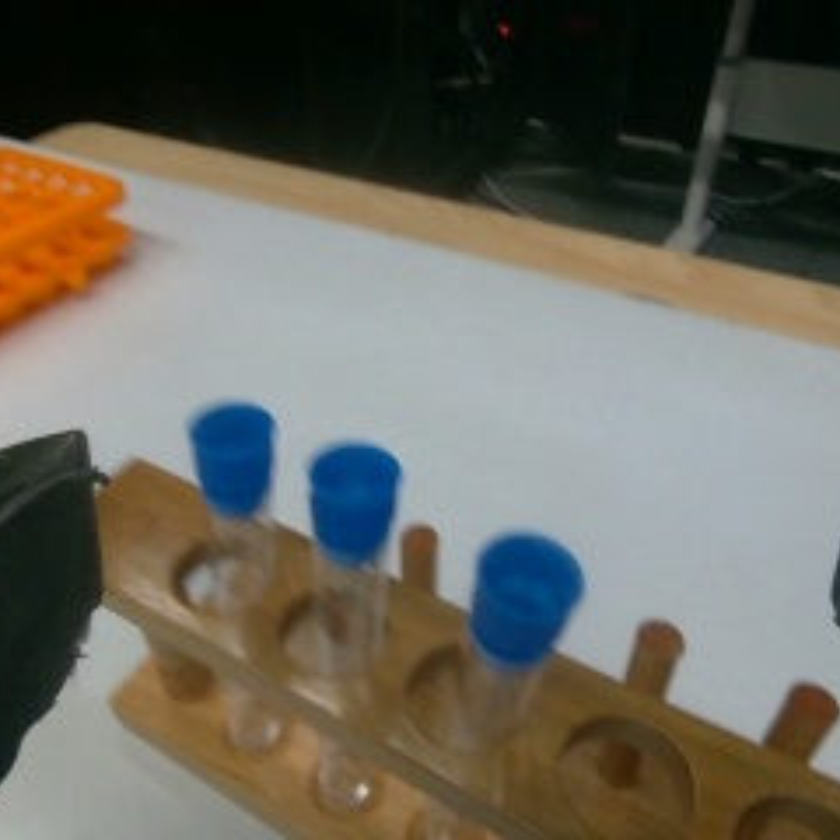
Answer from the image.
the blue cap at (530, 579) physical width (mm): 14
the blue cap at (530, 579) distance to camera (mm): 119
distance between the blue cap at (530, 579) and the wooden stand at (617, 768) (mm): 46
